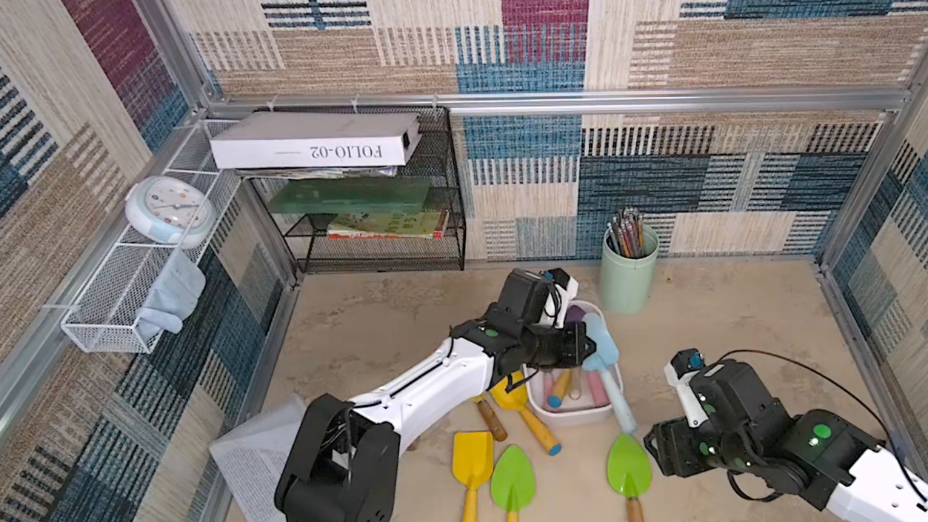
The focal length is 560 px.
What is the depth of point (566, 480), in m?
0.93
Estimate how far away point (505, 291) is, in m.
0.72
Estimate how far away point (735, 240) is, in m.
1.24
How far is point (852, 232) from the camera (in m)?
1.18
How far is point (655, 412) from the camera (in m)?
1.01
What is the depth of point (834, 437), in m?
0.53
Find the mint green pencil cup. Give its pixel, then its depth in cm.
(625, 281), 109.0 cm
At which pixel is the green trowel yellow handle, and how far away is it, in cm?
(513, 483), 91.8 cm
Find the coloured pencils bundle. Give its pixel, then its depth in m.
(626, 228), 1.047 m
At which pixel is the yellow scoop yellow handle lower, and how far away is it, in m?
(472, 452), 0.935 m
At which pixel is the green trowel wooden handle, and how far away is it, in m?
(628, 470), 0.932 m
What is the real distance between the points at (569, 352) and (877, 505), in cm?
42.1
